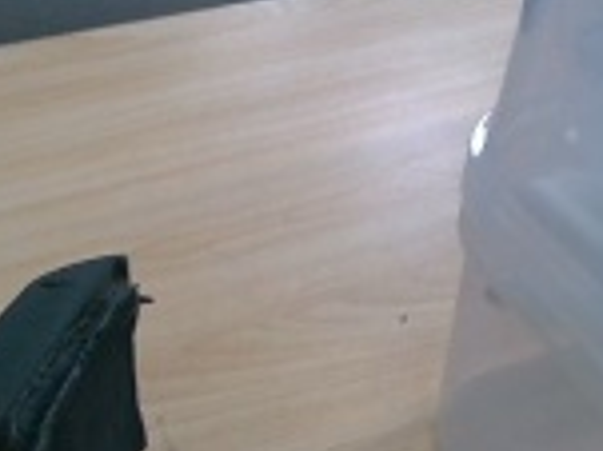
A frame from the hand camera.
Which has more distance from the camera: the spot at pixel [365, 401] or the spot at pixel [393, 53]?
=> spot at pixel [393, 53]
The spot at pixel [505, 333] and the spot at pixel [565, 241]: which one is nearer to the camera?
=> spot at pixel [565, 241]
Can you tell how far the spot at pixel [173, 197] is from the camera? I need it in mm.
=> 375
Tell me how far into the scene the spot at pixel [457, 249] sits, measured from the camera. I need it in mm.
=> 358
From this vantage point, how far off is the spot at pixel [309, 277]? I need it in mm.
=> 341
